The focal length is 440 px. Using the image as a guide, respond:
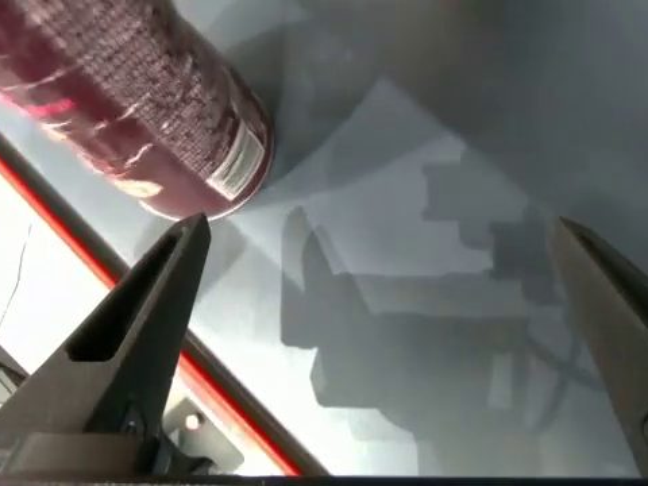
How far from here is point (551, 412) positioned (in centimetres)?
18.1

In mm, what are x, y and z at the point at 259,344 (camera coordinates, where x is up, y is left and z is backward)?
(-46, 29, -201)

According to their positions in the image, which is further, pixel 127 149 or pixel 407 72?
pixel 407 72

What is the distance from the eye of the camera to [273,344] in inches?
7.89

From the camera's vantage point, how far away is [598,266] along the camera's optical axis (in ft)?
0.305

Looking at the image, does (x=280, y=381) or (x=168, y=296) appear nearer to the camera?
(x=168, y=296)

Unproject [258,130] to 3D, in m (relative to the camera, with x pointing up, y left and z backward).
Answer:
(0.048, 0.028, -0.191)

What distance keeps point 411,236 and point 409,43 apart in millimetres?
99

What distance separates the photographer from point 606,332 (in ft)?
0.296

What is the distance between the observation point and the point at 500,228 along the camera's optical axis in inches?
7.75

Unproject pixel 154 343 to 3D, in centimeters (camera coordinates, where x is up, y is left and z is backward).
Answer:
(-2.0, 3.3, -8.7)

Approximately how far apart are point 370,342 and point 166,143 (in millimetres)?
116

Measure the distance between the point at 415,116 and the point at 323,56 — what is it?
5.7cm

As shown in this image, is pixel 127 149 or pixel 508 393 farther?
pixel 508 393

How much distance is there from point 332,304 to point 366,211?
0.150ft

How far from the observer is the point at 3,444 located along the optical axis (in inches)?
2.50

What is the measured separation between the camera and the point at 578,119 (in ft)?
0.664

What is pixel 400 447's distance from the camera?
0.611ft

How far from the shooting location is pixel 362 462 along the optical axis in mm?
188

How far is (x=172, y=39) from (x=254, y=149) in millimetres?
68

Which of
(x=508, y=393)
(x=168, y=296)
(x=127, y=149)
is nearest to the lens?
(x=168, y=296)

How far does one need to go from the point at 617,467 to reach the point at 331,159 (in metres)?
0.182

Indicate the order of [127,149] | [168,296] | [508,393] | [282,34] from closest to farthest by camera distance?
1. [168,296]
2. [127,149]
3. [508,393]
4. [282,34]
